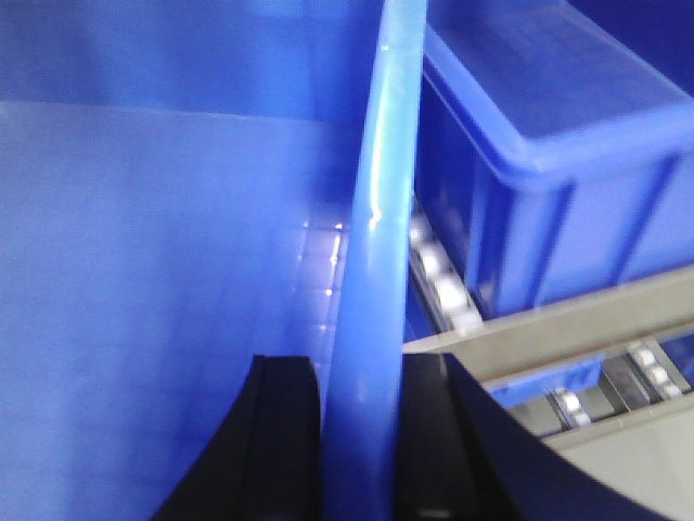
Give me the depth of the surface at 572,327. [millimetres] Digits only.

422

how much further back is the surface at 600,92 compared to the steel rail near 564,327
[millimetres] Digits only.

192

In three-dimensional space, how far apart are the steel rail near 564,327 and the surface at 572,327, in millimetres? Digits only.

7

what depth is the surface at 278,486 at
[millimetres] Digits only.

75

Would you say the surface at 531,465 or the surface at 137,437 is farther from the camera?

surface at 137,437

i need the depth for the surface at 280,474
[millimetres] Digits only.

77

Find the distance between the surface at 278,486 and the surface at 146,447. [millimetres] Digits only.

215

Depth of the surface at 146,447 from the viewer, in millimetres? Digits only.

261

